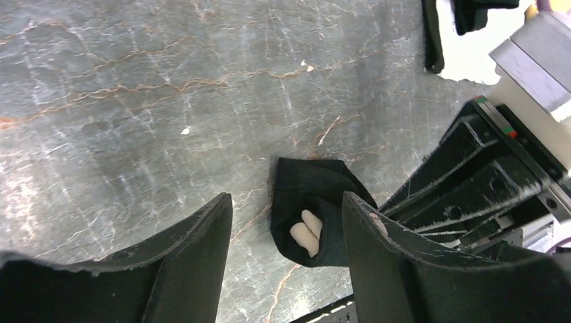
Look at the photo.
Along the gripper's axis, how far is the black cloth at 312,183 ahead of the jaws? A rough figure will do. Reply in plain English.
The fingertips would draw level with the black cloth at 312,183 after a forward move of 5 cm.
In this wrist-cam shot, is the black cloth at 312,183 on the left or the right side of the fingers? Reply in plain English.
In the photo, the black cloth at 312,183 is found to the right of the gripper.
